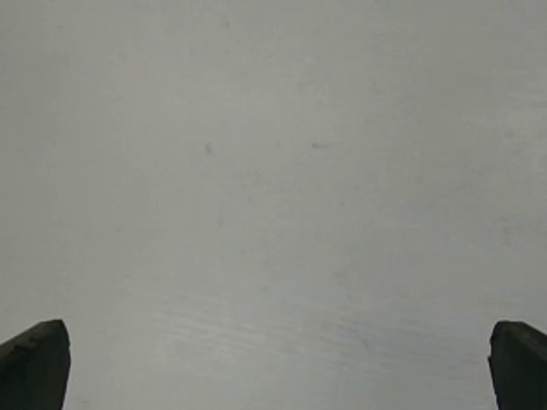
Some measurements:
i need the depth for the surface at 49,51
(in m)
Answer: Its depth is about 0.409 metres.
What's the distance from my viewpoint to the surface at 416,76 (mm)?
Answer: 322 millimetres from the camera.
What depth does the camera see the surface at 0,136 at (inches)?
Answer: 16.7 inches, roughly.
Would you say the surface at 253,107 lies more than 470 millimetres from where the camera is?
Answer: no
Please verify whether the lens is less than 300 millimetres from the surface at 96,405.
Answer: no
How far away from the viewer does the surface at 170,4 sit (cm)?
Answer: About 37.5 centimetres from the camera.
